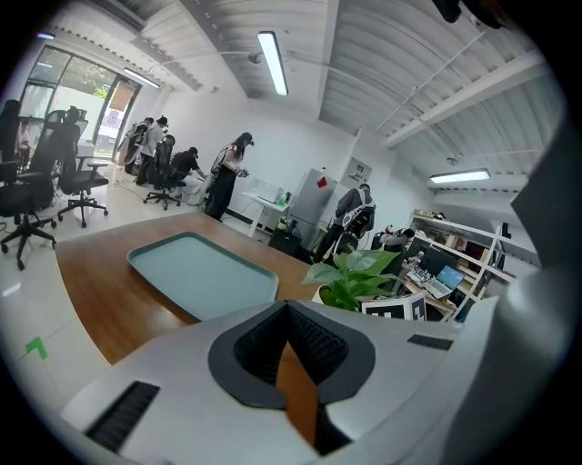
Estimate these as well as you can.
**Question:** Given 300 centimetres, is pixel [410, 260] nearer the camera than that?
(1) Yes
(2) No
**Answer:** (1) Yes

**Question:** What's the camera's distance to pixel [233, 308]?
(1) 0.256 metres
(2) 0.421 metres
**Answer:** (1) 0.256 metres

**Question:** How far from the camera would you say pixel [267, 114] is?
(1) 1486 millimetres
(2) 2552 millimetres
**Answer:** (2) 2552 millimetres

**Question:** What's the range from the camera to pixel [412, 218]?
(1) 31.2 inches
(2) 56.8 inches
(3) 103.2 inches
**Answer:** (3) 103.2 inches

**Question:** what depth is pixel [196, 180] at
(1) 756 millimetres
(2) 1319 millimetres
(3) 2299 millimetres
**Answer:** (3) 2299 millimetres

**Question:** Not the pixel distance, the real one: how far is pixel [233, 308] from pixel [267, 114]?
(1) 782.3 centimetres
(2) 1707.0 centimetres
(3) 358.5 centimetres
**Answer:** (3) 358.5 centimetres

